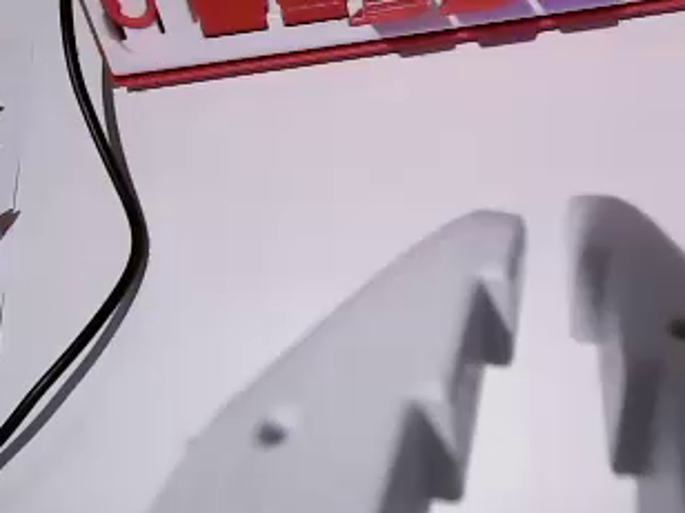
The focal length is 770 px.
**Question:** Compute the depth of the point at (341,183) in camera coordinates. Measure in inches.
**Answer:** 11.6 in

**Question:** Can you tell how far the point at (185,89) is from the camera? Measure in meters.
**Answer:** 0.317 m

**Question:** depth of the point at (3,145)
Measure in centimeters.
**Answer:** 33.5 cm

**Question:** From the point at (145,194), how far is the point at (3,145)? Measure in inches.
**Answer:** 2.6 in

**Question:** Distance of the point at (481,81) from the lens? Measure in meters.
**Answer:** 0.285 m

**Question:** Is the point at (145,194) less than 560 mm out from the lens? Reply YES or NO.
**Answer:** YES

